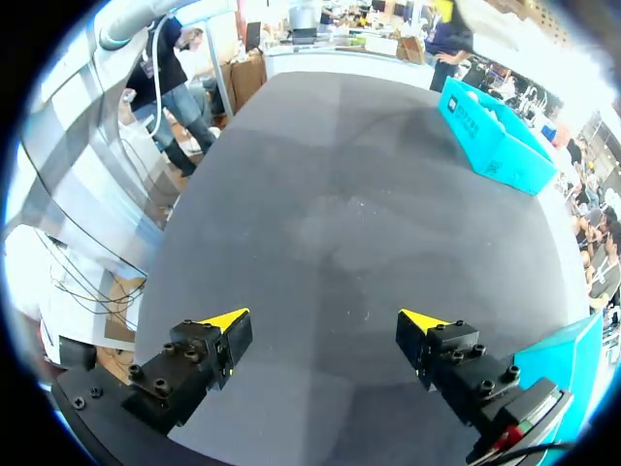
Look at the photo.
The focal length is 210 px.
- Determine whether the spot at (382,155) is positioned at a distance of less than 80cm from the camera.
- Yep.
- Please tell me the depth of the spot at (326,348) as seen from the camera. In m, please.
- 0.223m.
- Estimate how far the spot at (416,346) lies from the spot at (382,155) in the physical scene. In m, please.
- 0.383m.
